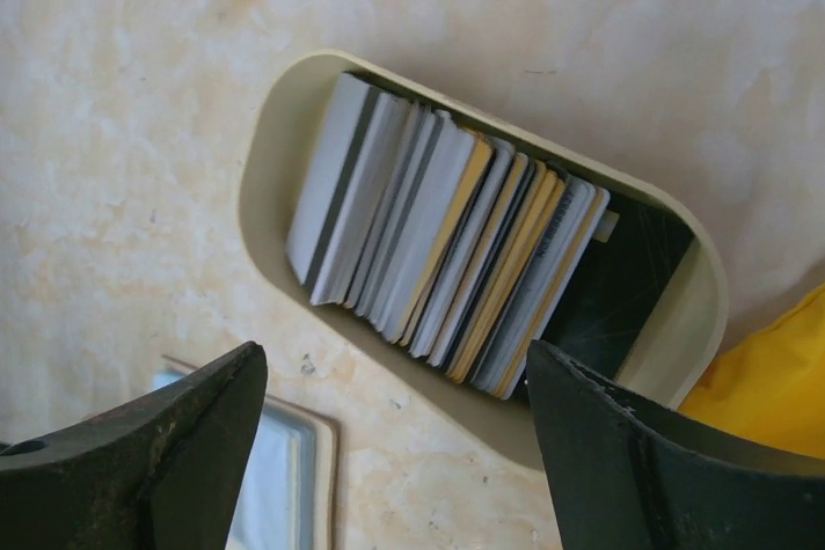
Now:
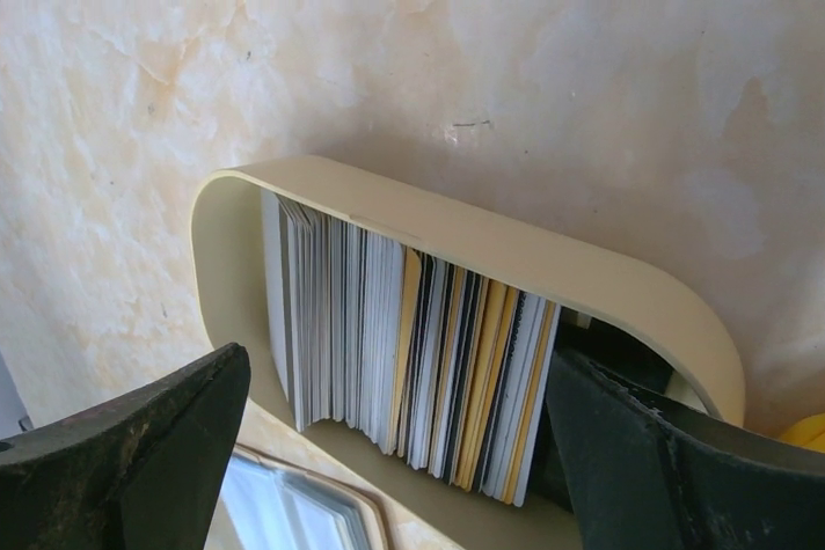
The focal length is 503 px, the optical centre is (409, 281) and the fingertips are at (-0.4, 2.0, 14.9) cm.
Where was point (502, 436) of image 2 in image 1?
[514, 327]
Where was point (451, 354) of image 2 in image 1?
[485, 248]
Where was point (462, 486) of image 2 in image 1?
[455, 378]
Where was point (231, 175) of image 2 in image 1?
[330, 53]
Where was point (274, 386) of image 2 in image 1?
[288, 276]
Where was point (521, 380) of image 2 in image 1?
[548, 274]
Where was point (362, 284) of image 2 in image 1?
[421, 174]
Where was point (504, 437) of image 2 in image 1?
[516, 327]
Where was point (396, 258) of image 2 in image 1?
[462, 153]
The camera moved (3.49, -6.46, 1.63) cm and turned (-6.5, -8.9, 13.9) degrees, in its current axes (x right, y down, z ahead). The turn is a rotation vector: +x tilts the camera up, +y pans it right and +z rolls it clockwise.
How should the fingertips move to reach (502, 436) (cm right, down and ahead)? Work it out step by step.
In image 1: (514, 327)
Lens distortion: small
Corrected for the turn = (514, 327) rotated by (6.5, 8.9, -13.9) degrees = (600, 234)
Parallax in y = 234 - 436 = -202 px
Pixels from centre = 234 - 281 = -47 px
Depth = (focal length * move down - pixels from centre * move ahead) / parallax = (503 * (-6.46) - (-47) * 1.63) / (-202) = (-3249.38 - (-76.61)) / (-202) = -3172.77 / (-202) = 15.7 cm
Right of the camera = (x - centre x) * depth / focal length = (502 - 409) * 15.7 / 503 = 2.9 cm
Down from the camera = (y - centre y) * depth / focal length = (436 - 281) * 15.7 / 503 = 4.8 cm
Offset = (right, down, depth) - fingertips = (2.9, 4.8, 15.7) - (-0.4, 2.0, 14.9) = (3.3, 2.8, 0.8) cm
Between the fingers? no
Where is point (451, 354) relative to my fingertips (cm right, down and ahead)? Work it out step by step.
In image 1: (485, 248)
Lens distortion: small
Corrected for the turn = (485, 248) rotated by (6.5, 8.9, -13.9) degrees = (551, 160)
Parallax in y = 160 - 354 = -194 px
Pixels from centre = 160 - 281 = -121 px
Depth = (focal length * move down - pixels from centre * move ahead) / parallax = (503 * (-6.46) - (-121) * 1.63) / (-194) = (-3249.38 - (-197.23)) / (-194) = -3052.15 / (-194) = 15.7 cm
Right of the camera = (x - centre x) * depth / focal length = (451 - 409) * 15.7 / 503 = 1.3 cm
Down from the camera = (y - centre y) * depth / focal length = (354 - 281) * 15.7 / 503 = 2.3 cm
Offset = (right, down, depth) - fingertips = (1.3, 2.3, 15.7) - (-0.4, 2.0, 14.9) = (1.7, 0.3, 0.8) cm
Between the fingers? yes
